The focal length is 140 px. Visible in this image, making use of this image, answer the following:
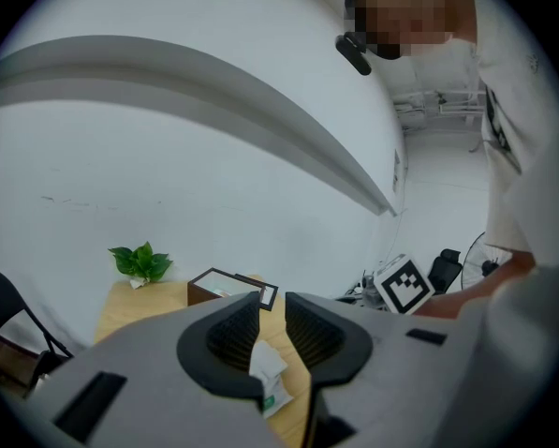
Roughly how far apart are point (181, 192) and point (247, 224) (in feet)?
0.980

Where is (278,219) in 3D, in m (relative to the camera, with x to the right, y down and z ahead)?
(-0.005, -0.021, 0.715)

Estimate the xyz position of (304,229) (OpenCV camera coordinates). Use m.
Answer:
(0.153, 0.031, 0.851)

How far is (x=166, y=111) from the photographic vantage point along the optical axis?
0.324 meters

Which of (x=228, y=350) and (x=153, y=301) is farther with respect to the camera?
(x=153, y=301)

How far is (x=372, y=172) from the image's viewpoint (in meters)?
0.975

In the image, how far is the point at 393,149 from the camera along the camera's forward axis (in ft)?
4.730

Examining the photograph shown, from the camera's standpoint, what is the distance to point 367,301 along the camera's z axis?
0.183m

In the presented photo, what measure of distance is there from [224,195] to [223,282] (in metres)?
0.328

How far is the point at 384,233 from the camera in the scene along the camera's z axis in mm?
2003

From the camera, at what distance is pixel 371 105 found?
0.897 metres

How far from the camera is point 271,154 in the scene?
2.005ft

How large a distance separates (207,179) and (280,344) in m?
0.588

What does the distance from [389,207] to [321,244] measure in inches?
58.52

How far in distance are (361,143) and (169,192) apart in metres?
1.106

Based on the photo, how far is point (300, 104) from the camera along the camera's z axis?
45.2 cm

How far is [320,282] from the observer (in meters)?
1.124

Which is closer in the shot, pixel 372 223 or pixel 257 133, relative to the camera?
pixel 257 133

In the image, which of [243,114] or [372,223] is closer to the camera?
[243,114]

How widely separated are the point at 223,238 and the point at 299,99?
640mm

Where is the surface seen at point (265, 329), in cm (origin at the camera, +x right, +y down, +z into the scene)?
(-4.0, 31.8, 36.8)

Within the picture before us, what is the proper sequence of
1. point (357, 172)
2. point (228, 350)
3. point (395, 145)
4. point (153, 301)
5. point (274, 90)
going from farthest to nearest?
1. point (395, 145)
2. point (357, 172)
3. point (274, 90)
4. point (153, 301)
5. point (228, 350)

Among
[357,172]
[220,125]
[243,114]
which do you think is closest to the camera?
[220,125]
